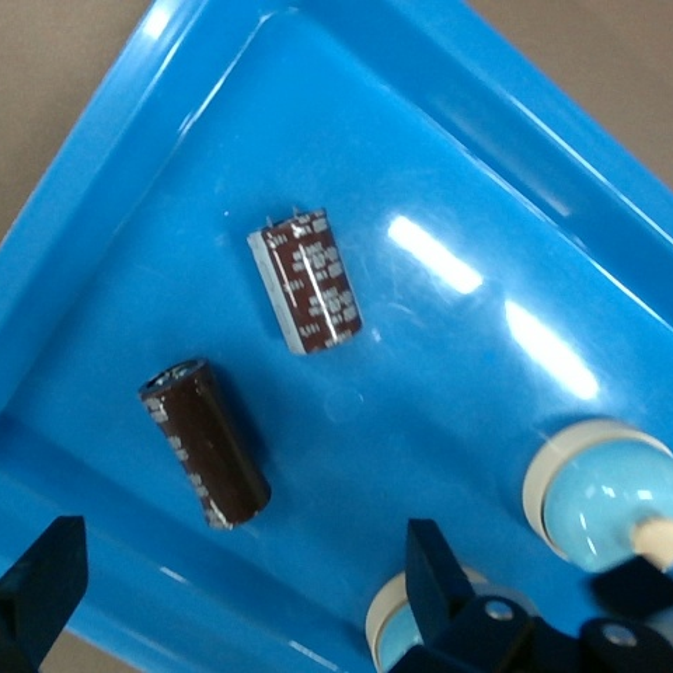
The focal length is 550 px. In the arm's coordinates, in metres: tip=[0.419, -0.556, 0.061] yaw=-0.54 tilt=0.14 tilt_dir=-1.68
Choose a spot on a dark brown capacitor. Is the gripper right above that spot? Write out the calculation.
Dark brown capacitor: pixel (205, 442)
Where the gripper would land: (246, 486)
Error right in the picture ~ -0.014 m
Error up in the picture ~ 0.020 m
Picture right, in the arm's axes = (cos(yaw), sin(yaw)) = (cos(-0.54), sin(-0.54)) = (0.858, -0.514)
Picture up, in the arm's axes = (-sin(yaw), cos(yaw)) = (0.514, 0.858)
Move = error right * picture right + error up * picture up = -0.014 * (0.858, -0.514) + 0.020 * (0.514, 0.858) = (-0.002, 0.024) m
Target = tip + move = (0.419, -0.556) + (-0.002, 0.024) = (0.417, -0.532) m
Length of the move = sqrt((-0.002)**2 + 0.024**2) = 0.024 m
Lined up (within 0.02 m)? 0.024 >= 0.02, so no
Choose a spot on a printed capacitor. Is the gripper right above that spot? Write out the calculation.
Printed capacitor: pixel (306, 279)
Where the gripper would land: (246, 486)
Error right in the picture ~ 0.023 m
Error up in the picture ~ 0.077 m
Picture right, in the arm's axes = (cos(yaw), sin(yaw)) = (cos(-0.54), sin(-0.54)) = (0.858, -0.514)
Picture up, in the arm's axes = (-sin(yaw), cos(yaw)) = (0.514, 0.858)
Move = error right * picture right + error up * picture up = 0.023 * (0.858, -0.514) + 0.077 * (0.514, 0.858) = (0.059, 0.054) m
Target = tip + move = (0.419, -0.556) + (0.059, 0.054) = (0.478, -0.502) m
Length of the move = sqrt(0.059**2 + 0.054**2) = 0.080 m
Lined up (within 0.02 m)? 0.080 >= 0.02, so no
